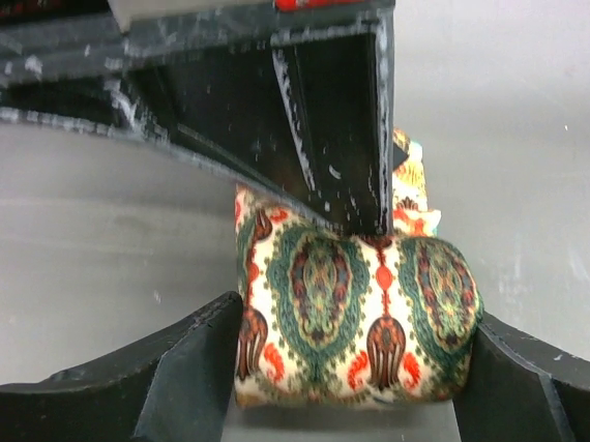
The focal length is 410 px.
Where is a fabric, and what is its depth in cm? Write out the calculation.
Location: (362, 323)
Opposite edges: (242, 297), (479, 297)
Apparent size = 479 - 242 = 237 px
Actual size ≈ 6.9 cm
Depth = focal length · actual size / apparent size = 410 · 6.9 / 237 = 11.9 cm
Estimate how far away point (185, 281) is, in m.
0.155
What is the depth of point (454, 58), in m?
0.193
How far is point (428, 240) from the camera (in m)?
0.126
